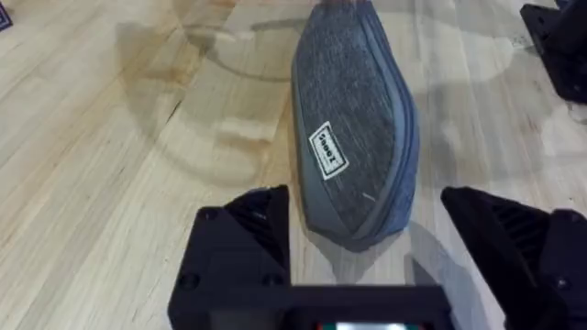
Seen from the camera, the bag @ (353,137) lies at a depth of 7.8 in.
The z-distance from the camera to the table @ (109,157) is 10.0 in.
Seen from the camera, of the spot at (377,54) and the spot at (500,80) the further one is the spot at (500,80).
